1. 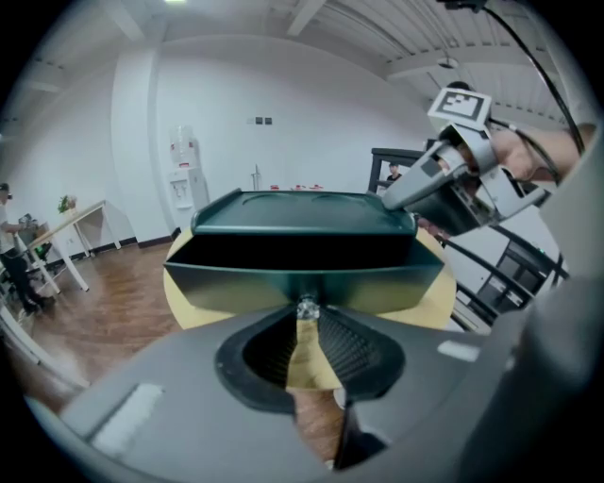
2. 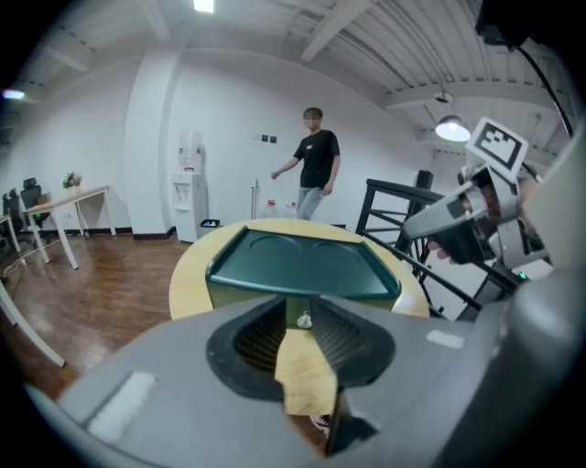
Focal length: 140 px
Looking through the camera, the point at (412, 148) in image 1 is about 2.51 meters away.
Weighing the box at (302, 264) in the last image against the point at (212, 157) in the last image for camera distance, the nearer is the box at (302, 264) in the last image.
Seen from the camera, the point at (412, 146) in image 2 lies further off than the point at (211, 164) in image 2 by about 1.06 meters.
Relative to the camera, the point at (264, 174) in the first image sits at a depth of 1.72 meters.
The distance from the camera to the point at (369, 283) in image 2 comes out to 0.16 meters.
